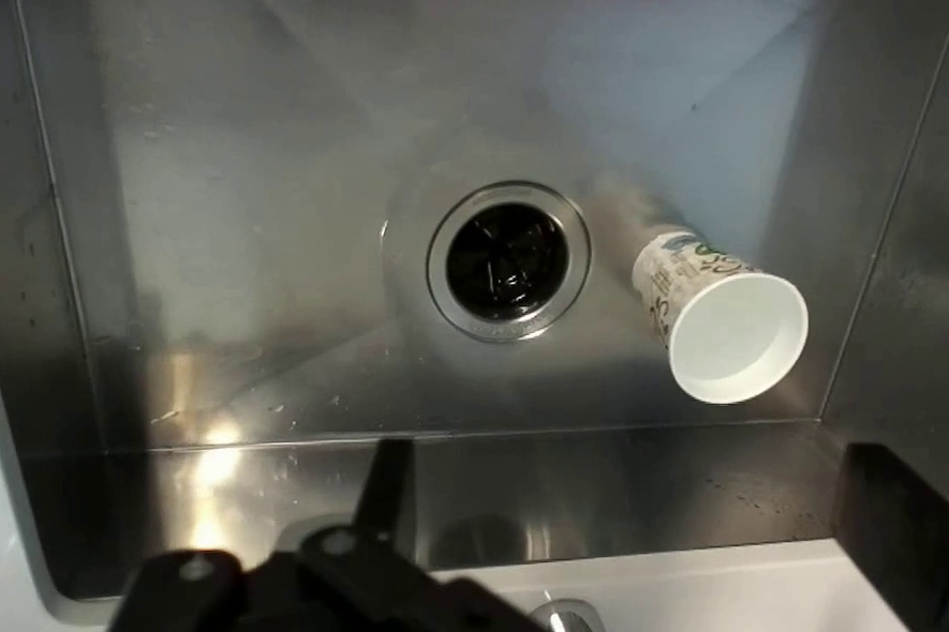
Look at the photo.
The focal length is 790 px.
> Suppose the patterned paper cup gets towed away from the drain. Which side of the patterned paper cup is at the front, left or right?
right
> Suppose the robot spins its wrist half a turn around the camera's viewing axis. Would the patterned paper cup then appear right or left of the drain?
left
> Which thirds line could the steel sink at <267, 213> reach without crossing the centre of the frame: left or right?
left
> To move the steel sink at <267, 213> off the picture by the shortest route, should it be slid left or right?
left
